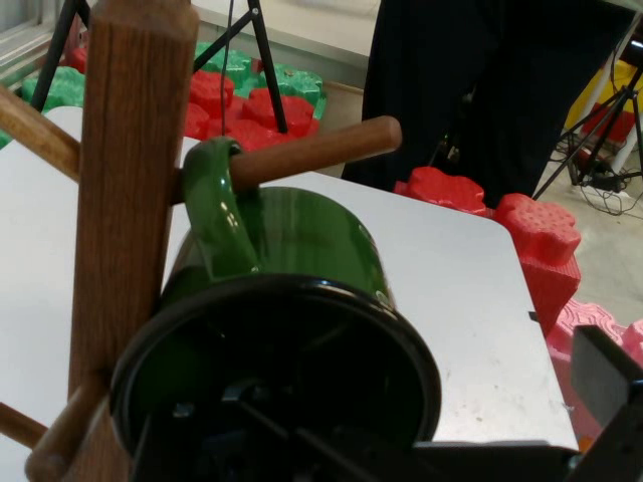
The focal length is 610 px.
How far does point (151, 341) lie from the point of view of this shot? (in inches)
roughly 6.2 inches
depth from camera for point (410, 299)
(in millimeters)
roughly 628 millimeters
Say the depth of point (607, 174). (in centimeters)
roughly 263.3 centimeters
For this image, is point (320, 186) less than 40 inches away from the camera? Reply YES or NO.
YES
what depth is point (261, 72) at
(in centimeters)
roughly 124.2 centimeters
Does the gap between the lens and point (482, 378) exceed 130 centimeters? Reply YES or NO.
NO
